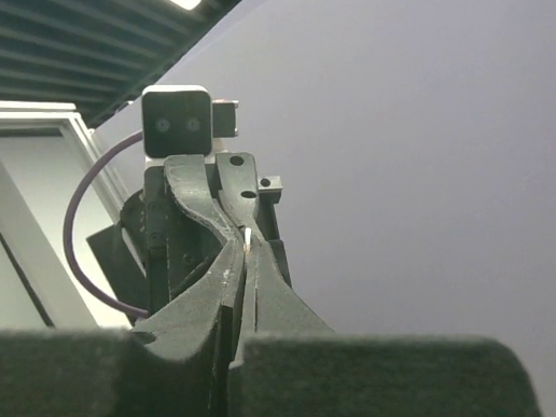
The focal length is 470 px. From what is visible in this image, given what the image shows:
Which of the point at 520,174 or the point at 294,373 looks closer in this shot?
the point at 294,373

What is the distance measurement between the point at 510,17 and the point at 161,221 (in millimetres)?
572

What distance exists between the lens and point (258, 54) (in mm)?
719

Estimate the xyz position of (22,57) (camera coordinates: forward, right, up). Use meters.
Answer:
(2.888, -1.633, 0.961)

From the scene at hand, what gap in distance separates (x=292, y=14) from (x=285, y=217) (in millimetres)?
311

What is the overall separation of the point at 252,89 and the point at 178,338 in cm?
68.9

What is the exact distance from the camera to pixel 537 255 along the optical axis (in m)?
0.65

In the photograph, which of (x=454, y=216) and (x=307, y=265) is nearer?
(x=454, y=216)

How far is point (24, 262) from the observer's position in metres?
3.16

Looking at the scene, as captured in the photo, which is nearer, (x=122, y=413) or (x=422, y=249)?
(x=122, y=413)

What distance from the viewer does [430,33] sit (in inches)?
25.18

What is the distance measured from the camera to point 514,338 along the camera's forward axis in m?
0.68

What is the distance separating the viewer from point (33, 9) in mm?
2588

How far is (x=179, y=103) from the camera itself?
11.02 inches

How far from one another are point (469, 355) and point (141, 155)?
0.81 metres

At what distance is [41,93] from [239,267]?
3.71m

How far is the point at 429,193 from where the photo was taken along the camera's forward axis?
2.221 feet

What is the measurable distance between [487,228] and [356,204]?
18.6 cm

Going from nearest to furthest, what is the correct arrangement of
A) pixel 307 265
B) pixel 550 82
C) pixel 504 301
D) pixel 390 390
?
pixel 390 390, pixel 550 82, pixel 504 301, pixel 307 265

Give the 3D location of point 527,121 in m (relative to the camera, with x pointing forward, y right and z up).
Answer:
(0.624, 0.332, 0.117)

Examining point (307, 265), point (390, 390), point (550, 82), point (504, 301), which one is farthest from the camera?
point (307, 265)

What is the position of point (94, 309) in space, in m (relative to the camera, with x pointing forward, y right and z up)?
(3.124, -1.235, -0.677)

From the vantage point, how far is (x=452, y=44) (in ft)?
2.08
